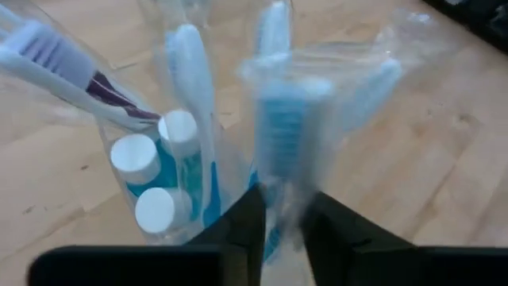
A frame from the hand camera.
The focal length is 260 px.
**Drag the round white cap at <132, 154> horizontally toward the nearest side edge of the frame. Which of its sides is at the back, left or right?**
right

**Imagine arms parked at each side of the frame. Which arm, left or right, would need to stretch more to reach the round white cap at <132, 154>?**
right

